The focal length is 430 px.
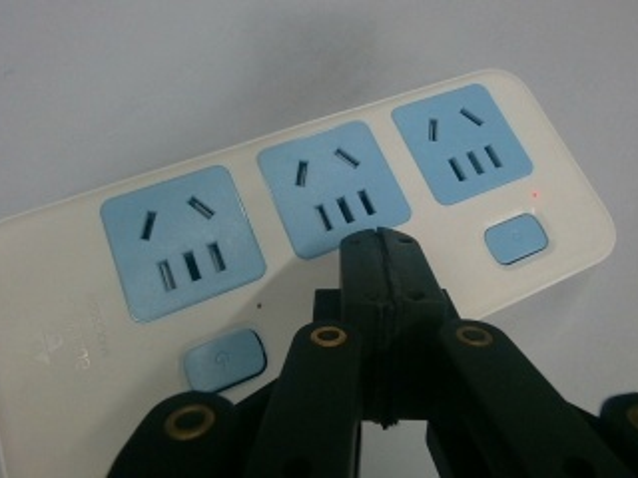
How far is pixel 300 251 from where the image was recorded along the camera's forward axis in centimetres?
11.2

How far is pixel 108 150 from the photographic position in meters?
0.152

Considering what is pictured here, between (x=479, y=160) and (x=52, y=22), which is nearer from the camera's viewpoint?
(x=479, y=160)

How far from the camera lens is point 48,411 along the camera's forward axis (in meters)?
0.097

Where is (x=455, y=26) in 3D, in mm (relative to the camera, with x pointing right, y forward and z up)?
(59, 183, 91)

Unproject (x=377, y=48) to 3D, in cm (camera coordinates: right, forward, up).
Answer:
(2.4, 17.6, 7.8)

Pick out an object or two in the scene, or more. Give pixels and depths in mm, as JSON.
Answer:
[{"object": "white power strip", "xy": [42, 269], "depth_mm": 107}, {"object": "tiny red light", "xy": [535, 196], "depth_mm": 124}]

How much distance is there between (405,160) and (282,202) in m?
0.038

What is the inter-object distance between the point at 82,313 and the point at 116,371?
16 mm

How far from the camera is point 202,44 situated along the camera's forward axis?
17.0 centimetres

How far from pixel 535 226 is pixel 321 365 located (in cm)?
8.6

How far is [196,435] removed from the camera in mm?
55

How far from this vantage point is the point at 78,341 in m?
0.102

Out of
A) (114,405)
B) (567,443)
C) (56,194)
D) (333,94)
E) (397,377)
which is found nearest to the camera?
(567,443)

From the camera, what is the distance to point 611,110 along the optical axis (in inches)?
6.87

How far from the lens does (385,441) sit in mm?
127

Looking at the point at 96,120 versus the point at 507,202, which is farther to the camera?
the point at 96,120

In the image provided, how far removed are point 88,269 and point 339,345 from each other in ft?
0.233
